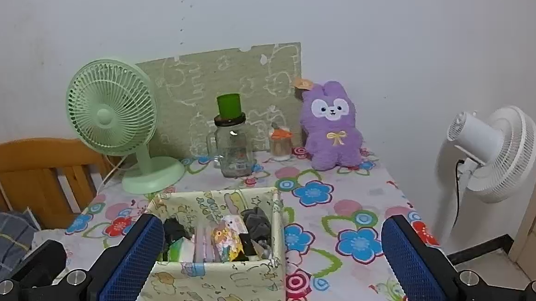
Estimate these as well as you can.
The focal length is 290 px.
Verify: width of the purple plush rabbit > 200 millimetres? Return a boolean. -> false
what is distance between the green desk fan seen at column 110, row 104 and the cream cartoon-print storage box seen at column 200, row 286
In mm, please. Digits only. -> 395
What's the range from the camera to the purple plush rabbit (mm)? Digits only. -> 660
